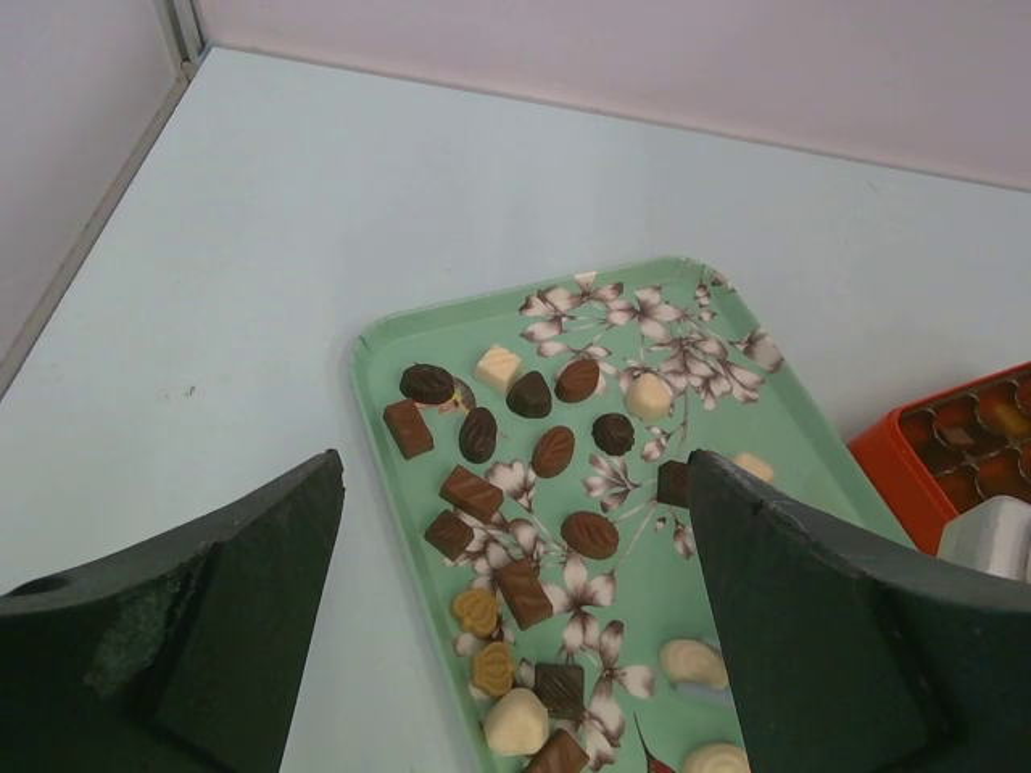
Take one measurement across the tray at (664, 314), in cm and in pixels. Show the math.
Real size ≈ 32.1 cm
Edges: (573, 277), (715, 740)
Size in the image = √((715 − 573)² + (740 − 277)²) = 484 px
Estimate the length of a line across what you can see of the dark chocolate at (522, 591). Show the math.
Real size ≈ 3.6 cm
Edges: (509, 563), (538, 623)
Size in the image = √((538 − 509)² + (623 − 563)²) = 67 px
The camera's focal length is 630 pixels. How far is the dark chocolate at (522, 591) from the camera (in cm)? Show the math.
Depth = focal length × real size ÷ size in the image = 630 × 3.6 ÷ 67 = 33.9 cm
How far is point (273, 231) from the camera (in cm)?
48.1
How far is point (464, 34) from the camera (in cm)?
59.8
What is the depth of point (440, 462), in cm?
39.5
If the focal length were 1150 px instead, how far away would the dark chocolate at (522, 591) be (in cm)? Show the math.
Depth = focal length × real size ÷ size in the image = 1150 × 3.6 ÷ 67 = 61.8 cm
